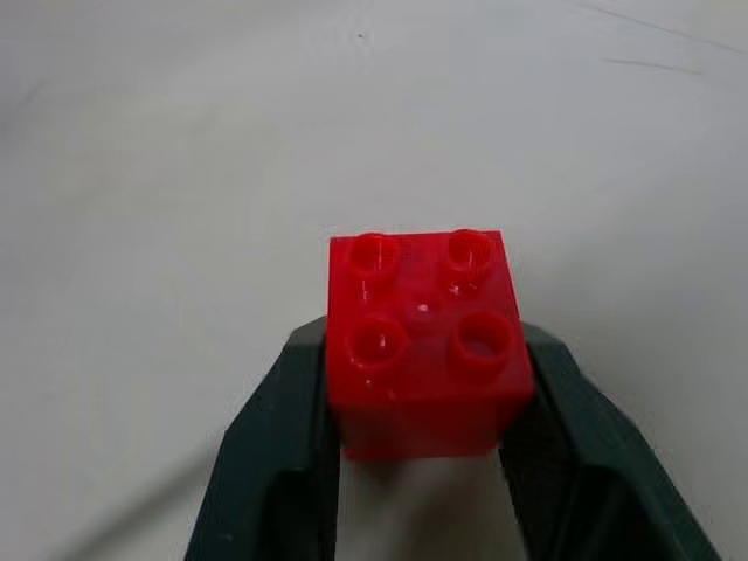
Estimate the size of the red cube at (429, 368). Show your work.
Real size ≈ 3.9 cm
Edges: (422, 234), (434, 456)
Size in pixels = √((434 − 422)² + (456 − 234)²) = 222 px
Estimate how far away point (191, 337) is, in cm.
11.0
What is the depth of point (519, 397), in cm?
6.7
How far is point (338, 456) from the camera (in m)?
0.08
